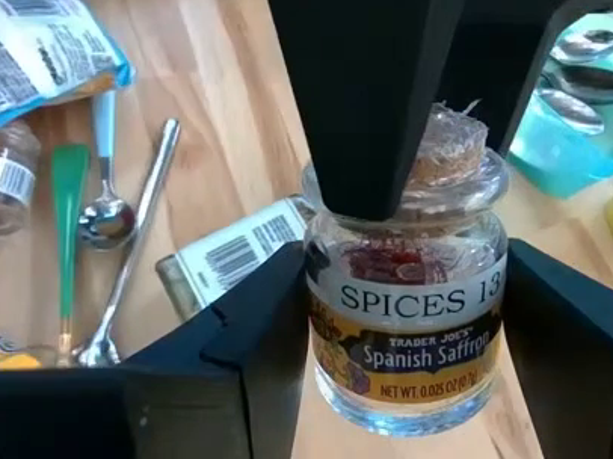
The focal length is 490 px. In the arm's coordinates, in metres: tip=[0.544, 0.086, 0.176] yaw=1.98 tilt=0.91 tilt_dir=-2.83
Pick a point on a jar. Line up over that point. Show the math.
Jar: at (406, 272)
Spot straight below the gripper: (414, 268)
Error right in the picture ≈ -0.007 m
Error up in the picture ≈ -0.011 m
Picture right, in the arm's axes = (cos(yaw), sin(yaw)) = (cos(1.98), sin(1.98)) = (-0.398, 0.917)
Picture up, in the arm's axes = (-sin(yaw), cos(yaw)) = (-0.917, -0.398)
Move = error right × picture right + error up × picture up = -0.007 × (-0.398, 0.917) + (-0.011) × (-0.917, -0.398) = (0.013, -0.002) m
New position = tip + move = (0.544, 0.086) + (0.013, -0.002) = (0.557, 0.084) m
Length of the move = √(0.013² + (-0.002)²) = 0.013 m
Lined up before moving (within 0.02 m)? 0.013 < 0.02, so yes
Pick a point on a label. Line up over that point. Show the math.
Label: at (403, 337)
Spot straight below the gripper: (414, 268)
Error right in the picture ≈ -0.007 m
Error up in the picture ≈ -0.020 m
Picture right, in the arm's axes = (cos(yaw), sin(yaw)) = (cos(1.98), sin(1.98)) = (-0.398, 0.917)
Picture up, in the arm's axes = (-sin(yaw), cos(yaw)) = (-0.917, -0.398)
Move = error right × picture right + error up × picture up = -0.007 × (-0.398, 0.917) + (-0.020) × (-0.917, -0.398) = (0.021, 0.002) m
New position = tip + move = (0.544, 0.086) + (0.021, 0.002) = (0.565, 0.088) m
Length of the move = √(0.021² + 0.002²) = 0.021 m
Lined up before moving (within 0.02 m)? 0.021 ≥ 0.02, so no
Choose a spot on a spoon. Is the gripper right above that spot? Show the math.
Spoon: at (107, 219)
Spot straight below the gripper: (414, 268)
Error right in the picture ≈ -0.136 m
Error up in the picture ≈ 0.082 m
Picture right, in the arm's axes = (cos(yaw), sin(yaw)) = (cos(1.98), sin(1.98)) = (-0.398, 0.917)
Picture up, in the arm's axes = (-sin(yaw), cos(yaw)) = (-0.917, -0.398)
Move = error right × picture right + error up × picture up = -0.136 × (-0.398, 0.917) + 0.082 × (-0.917, -0.398) = (-0.021, -0.157) m
New position = tip + move = (0.544, 0.086) + (-0.021, -0.157) = (0.523, -0.071) m
Length of the move = √((-0.021)² + (-0.157)²) = 0.158 m
Lined up (within 0.02 m)? 0.158 ≥ 0.02, so no
